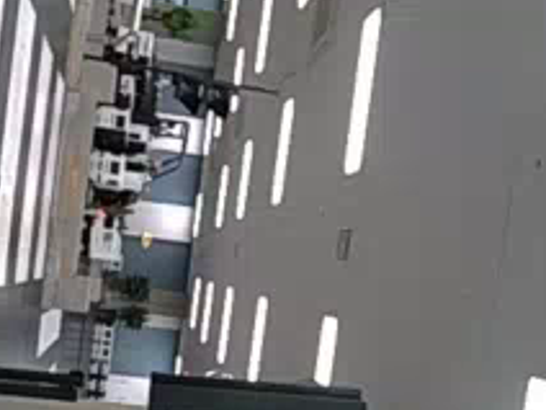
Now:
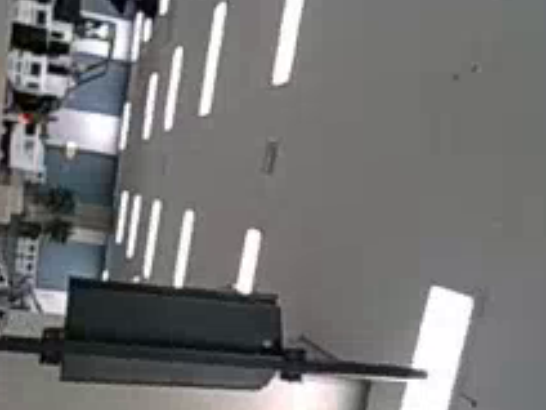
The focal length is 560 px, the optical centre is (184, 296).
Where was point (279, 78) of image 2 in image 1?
[350, 168]
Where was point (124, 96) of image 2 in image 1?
[197, 188]
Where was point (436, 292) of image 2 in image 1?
[536, 384]
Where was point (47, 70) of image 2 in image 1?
[125, 168]
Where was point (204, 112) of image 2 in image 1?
[275, 201]
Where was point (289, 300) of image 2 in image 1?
[372, 393]
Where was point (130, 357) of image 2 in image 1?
out of view
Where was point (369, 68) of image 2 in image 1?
[443, 156]
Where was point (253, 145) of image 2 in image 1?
[327, 232]
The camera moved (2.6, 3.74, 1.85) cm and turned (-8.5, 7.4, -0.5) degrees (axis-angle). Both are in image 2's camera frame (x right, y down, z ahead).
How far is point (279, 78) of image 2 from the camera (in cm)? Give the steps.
Match in image 1: (350, 168)
Lens distortion: small
Without the rotation = (350, 168) rotated by (8.5, -7.4, 0.5) degrees = (281, 83)
Shift in y = 83 - 78 = 5 px, too small to triangulate
Estimated depth ≈ 429.6 cm
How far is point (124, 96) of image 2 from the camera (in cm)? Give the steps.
Match in image 1: (197, 188)
Lens distortion: small
Without the rotation = (197, 188) rotated by (8.5, -7.4, 0.5) degrees = (125, 97)
Shift in x = 125 - 124 = 1 px, too small to triangulate
Estimated depth ≈ 1089.5 cm
